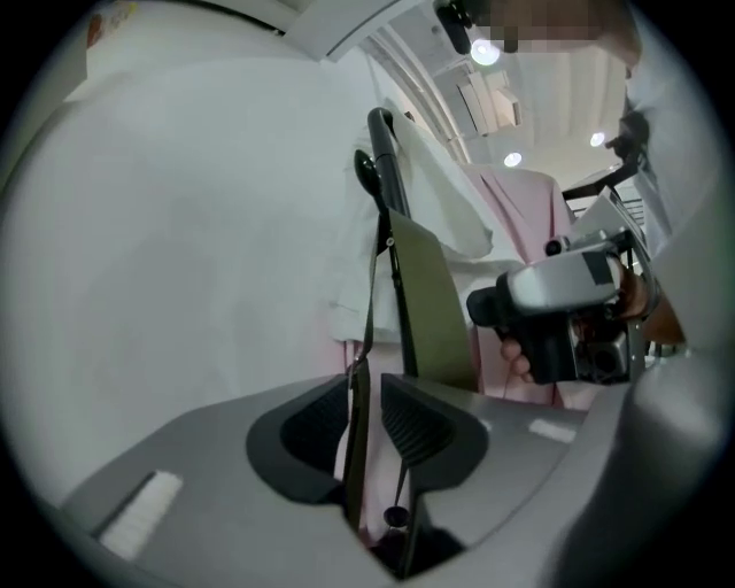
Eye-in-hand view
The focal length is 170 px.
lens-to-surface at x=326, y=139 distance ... 16.0 inches
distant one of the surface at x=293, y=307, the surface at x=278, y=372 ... the surface at x=293, y=307
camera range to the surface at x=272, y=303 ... 10.3 inches
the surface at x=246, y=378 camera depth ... 8.3 inches
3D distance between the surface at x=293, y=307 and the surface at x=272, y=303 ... 1.4 inches
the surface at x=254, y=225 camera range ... 9.9 inches
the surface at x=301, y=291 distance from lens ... 11.6 inches
